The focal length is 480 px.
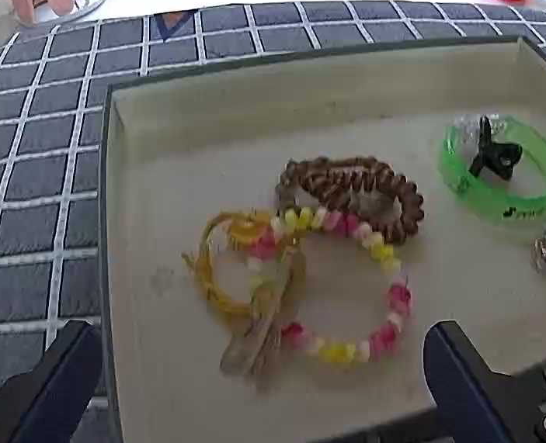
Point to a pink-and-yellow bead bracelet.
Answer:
(381,257)

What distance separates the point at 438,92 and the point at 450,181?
85mm

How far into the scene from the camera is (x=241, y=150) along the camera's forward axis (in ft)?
0.870

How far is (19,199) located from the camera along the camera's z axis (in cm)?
24.7

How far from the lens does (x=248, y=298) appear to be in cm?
20.6

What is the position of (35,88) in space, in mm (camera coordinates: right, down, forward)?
(-177, -97, 316)

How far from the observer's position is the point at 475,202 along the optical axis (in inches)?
9.14

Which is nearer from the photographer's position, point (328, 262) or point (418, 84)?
point (328, 262)

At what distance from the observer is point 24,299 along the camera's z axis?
0.208 m

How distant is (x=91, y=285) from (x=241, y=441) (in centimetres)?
10.2

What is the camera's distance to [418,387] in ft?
0.586

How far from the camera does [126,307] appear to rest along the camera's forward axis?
19.3 centimetres

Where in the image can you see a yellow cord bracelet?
(214,273)

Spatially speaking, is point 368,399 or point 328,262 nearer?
point 368,399

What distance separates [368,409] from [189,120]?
18.7cm

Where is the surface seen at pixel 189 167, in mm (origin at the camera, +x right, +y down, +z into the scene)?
(-46, -30, 258)

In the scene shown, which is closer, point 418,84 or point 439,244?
point 439,244

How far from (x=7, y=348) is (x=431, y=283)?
7.74 inches

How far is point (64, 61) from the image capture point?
33.9 centimetres
